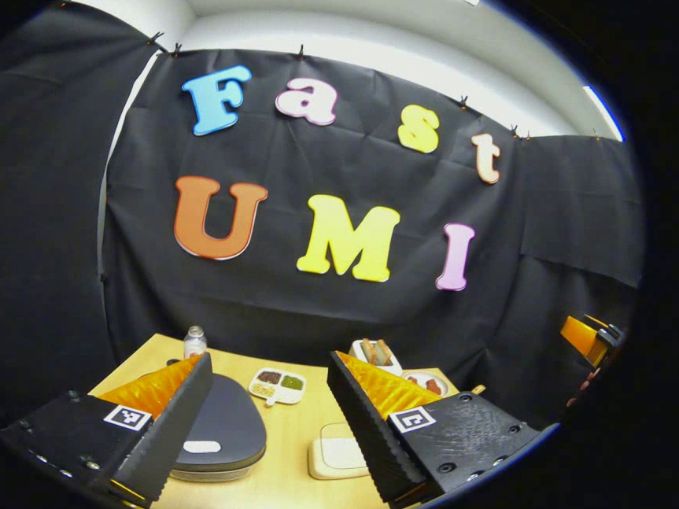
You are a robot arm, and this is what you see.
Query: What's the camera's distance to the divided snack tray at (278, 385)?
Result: 61 cm
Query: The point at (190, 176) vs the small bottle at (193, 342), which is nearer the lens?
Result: the small bottle at (193, 342)
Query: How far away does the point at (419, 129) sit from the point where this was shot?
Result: 93 cm
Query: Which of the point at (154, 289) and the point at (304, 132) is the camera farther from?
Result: the point at (304, 132)
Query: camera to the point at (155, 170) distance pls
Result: 67 cm
